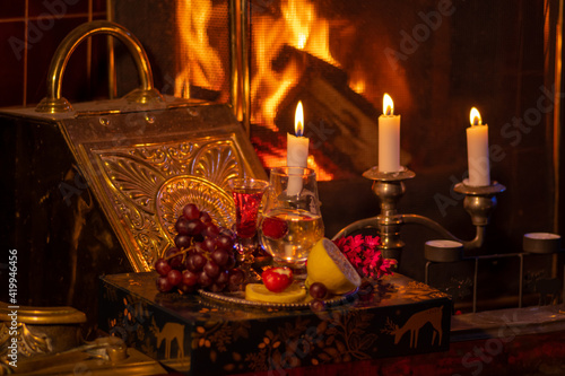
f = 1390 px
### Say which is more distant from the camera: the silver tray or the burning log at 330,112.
Of the silver tray and the burning log at 330,112, the one with the larger depth is the burning log.

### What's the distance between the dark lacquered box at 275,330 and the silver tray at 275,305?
Between the dark lacquered box at 275,330 and the silver tray at 275,305, the distance is 0.03 m.

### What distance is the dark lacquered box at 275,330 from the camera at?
From the lens, the dark lacquered box at 275,330 is about 1.44 m away.

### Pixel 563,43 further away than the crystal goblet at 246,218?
yes

